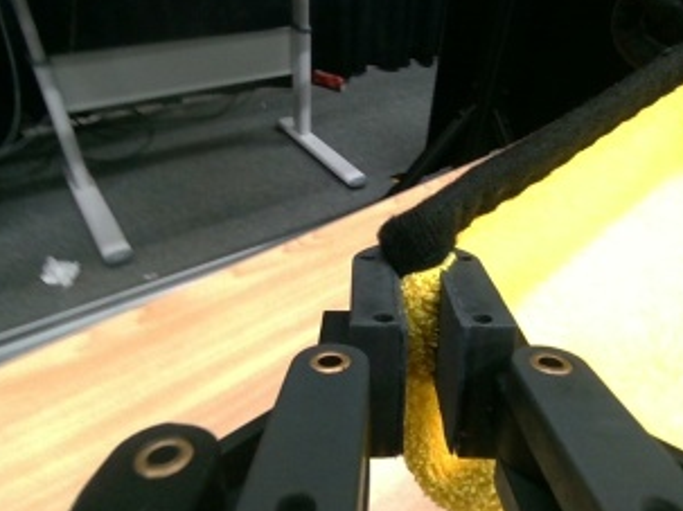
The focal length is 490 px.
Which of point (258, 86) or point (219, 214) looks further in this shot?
point (258, 86)

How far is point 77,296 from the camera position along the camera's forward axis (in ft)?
3.86

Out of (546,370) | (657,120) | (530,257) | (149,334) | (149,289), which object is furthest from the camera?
(149,289)

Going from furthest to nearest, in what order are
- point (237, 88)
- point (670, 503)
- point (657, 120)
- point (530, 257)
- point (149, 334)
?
point (237, 88)
point (149, 334)
point (657, 120)
point (530, 257)
point (670, 503)

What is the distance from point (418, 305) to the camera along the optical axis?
9.1 centimetres

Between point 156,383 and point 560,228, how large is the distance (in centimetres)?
26.1

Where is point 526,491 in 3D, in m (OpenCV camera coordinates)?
(0.025, 0.032, 0.064)

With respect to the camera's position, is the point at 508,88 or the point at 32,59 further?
the point at 508,88

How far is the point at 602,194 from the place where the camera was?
134 millimetres

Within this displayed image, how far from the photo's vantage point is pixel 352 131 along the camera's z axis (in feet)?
6.18

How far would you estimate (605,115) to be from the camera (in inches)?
4.69

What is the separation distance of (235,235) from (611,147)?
1.30 meters

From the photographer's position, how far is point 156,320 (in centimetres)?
34.0

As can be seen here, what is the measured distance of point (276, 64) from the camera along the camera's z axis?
1.62 m

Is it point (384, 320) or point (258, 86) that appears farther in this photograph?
point (258, 86)

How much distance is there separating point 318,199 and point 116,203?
0.59 meters

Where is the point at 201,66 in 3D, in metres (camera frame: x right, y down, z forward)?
(-0.419, -0.569, 1.491)

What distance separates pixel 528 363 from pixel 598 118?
0.08 meters

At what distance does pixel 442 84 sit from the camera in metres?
1.40

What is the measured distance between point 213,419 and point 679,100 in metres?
0.27

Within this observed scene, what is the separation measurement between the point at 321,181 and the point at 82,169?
0.69 meters

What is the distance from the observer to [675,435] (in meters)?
0.09

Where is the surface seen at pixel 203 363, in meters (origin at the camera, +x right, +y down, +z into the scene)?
(-0.088, 0.069, 0.316)
